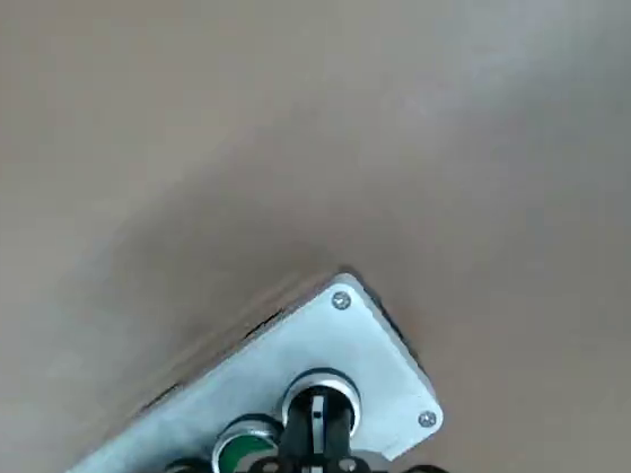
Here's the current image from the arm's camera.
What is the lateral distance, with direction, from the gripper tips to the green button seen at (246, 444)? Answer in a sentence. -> In the left-right direction, the green button seen at (246, 444) is displaced from the claw by 2.8cm left.
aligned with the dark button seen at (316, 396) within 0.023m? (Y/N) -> Y.
